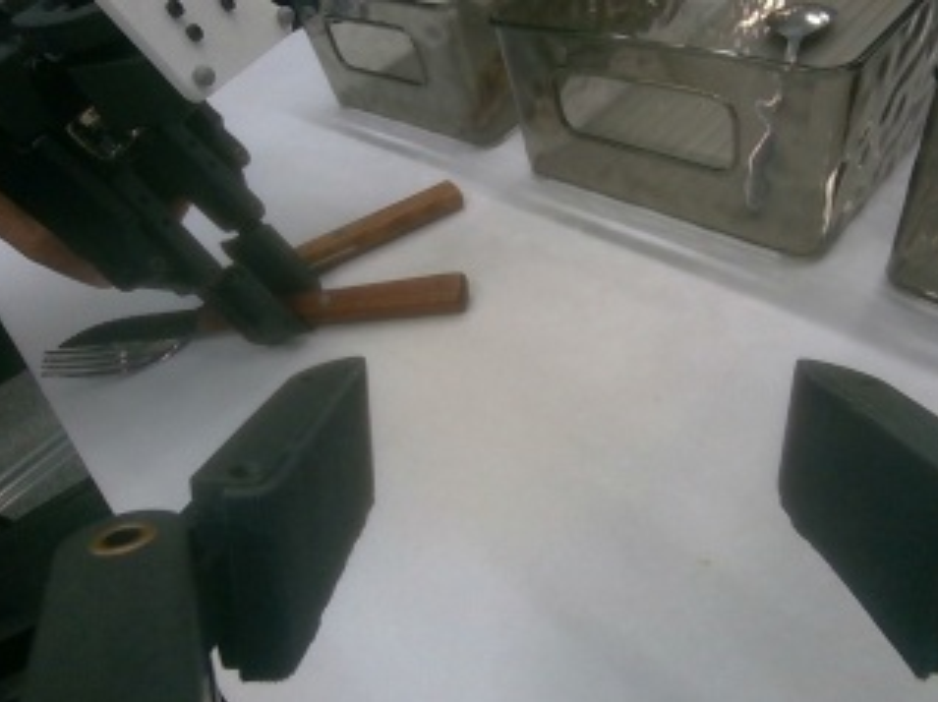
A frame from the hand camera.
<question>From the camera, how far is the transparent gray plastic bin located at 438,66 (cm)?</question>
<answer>32.5 centimeters</answer>
